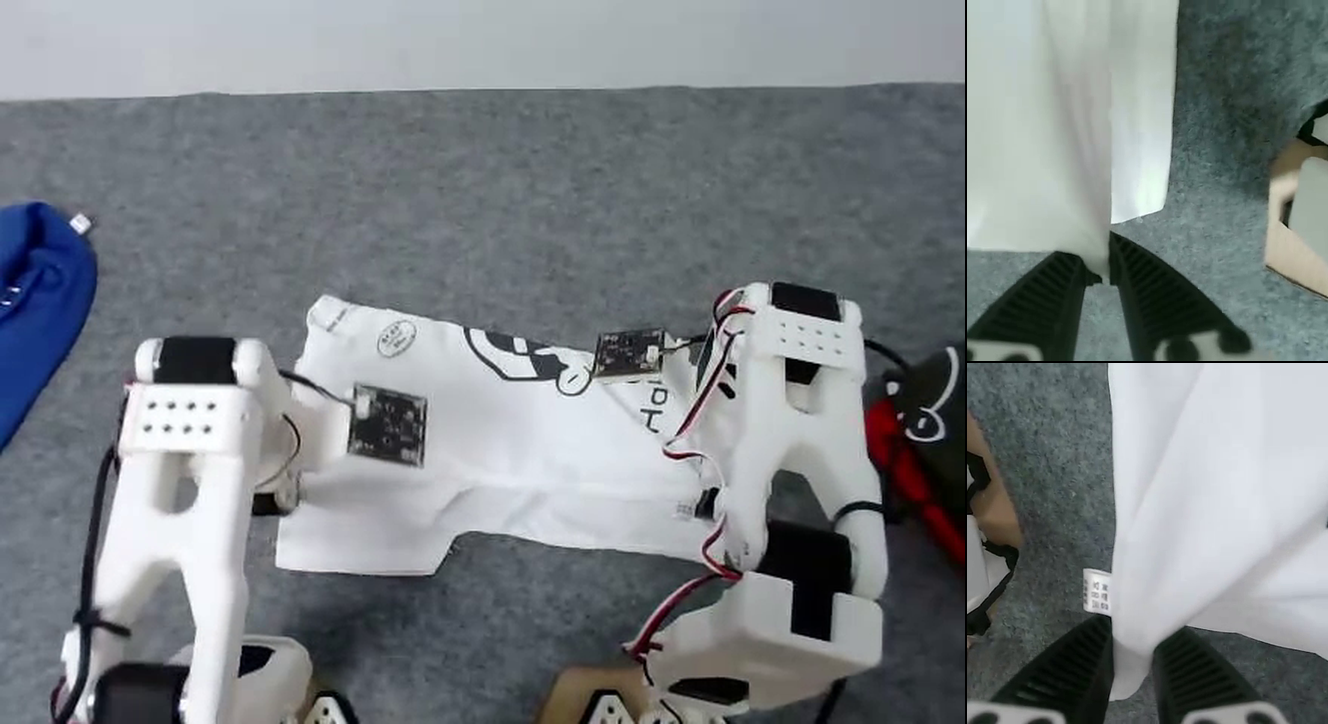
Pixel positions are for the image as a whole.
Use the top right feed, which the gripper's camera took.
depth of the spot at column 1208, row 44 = 161 mm.
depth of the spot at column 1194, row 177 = 180 mm.
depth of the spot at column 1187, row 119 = 168 mm.
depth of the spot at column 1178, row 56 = 162 mm.
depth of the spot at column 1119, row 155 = 170 mm.
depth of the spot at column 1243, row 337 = 80 mm.
